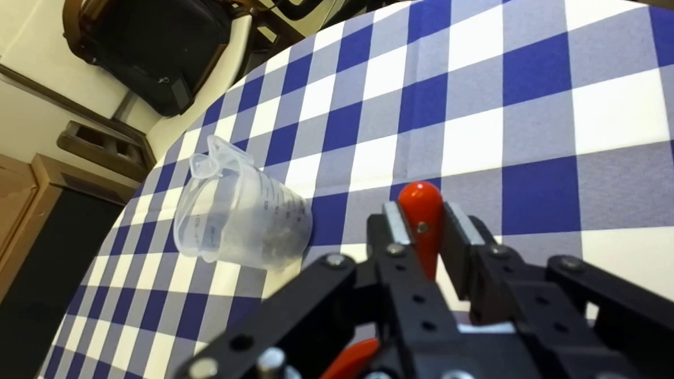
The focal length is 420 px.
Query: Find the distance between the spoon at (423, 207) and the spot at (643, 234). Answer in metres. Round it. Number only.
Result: 0.12
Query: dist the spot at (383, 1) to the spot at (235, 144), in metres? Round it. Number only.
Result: 1.16
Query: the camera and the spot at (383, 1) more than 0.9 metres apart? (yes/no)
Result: Yes
